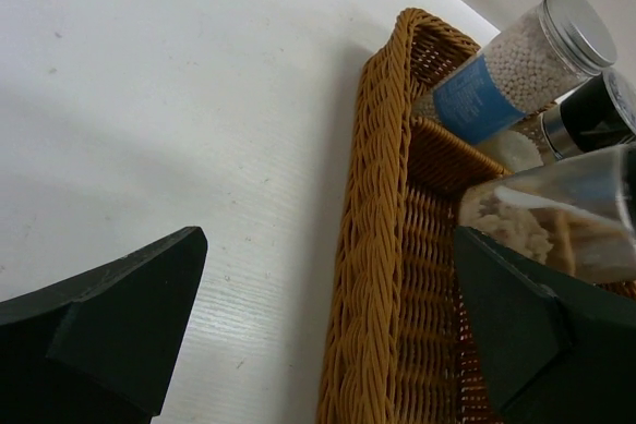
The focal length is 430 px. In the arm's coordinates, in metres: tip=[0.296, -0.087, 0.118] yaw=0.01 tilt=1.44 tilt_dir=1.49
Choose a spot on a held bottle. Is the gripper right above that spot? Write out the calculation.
Held bottle: pixel (556, 216)
Spot straight below the gripper: (218, 304)
Offset right in the image ~ 0.113 m
Offset up in the image ~ 0.029 m
Image right, in the arm's axes = (cos(yaw), sin(yaw)) = (cos(0.01), sin(0.01)) = (1.000, 0.010)
Image up, in the arm's axes = (-sin(yaw), cos(yaw)) = (-0.010, 1.000)
Move = offset right * image right + offset up * image up = 0.113 * (1.000, 0.010) + 0.029 * (-0.010, 1.000) = (0.113, 0.030) m
Goal = tip + move = (0.296, -0.087) + (0.113, 0.030) = (0.409, -0.057) m
Distance to move = sqrt(0.113**2 + 0.030**2) = 0.117 m
Lined up (within 0.02 m)? 0.117 >= 0.02, so no
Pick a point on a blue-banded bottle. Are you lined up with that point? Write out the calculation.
Blue-banded bottle: pixel (513, 74)
Spot straight below the gripper: (218, 304)
Offset right in the image ~ 0.130 m
Offset up in the image ~ 0.141 m
Image right, in the arm's axes = (cos(yaw), sin(yaw)) = (cos(0.01), sin(0.01)) = (1.000, 0.010)
Image up, in the arm's axes = (-sin(yaw), cos(yaw)) = (-0.010, 1.000)
Move = offset right * image right + offset up * image up = 0.130 * (1.000, 0.010) + 0.141 * (-0.010, 1.000) = (0.129, 0.142) m
Goal = tip + move = (0.296, -0.087) + (0.129, 0.142) = (0.425, 0.055) m
Distance to move = sqrt(0.129**2 + 0.142**2) = 0.192 m
Lined up (within 0.02 m)? 0.192 >= 0.02, so no
